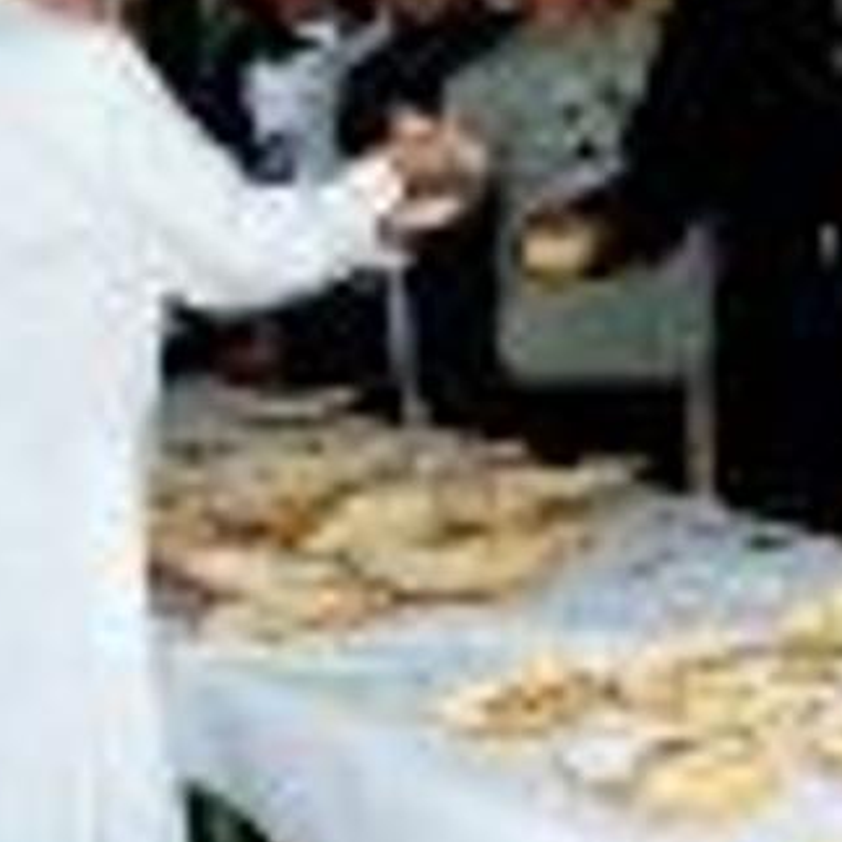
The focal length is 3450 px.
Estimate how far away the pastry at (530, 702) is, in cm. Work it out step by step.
Endpoints: (459, 729), (605, 670)
Physical span ≈ 14.8 cm
Span in pixels = √((605 − 459)² + (729 − 670)²) = 157 px
Depth = focal length × physical span ÷ span in pixels = 3450 × 14.8 ÷ 157 = 325.2 cm
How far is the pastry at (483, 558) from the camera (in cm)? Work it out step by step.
Endpoints: (352, 567), (588, 537)
Physical span ≈ 26.6 cm
Span in pixels = √((588 − 352)² + (567 − 537)²) = 238 px
Depth = focal length × physical span ÷ span in pixels = 3450 × 26.6 ÷ 238 = 385.6 cm
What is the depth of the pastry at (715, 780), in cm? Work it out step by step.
Endpoints: (629, 789), (781, 770)
Physical span ≈ 13.2 cm
Span in pixels = √((781 − 629)² + (789 − 770)²) = 153 px
Depth = focal length × physical span ÷ span in pixels = 3450 × 13.2 ÷ 153 = 297.6 cm
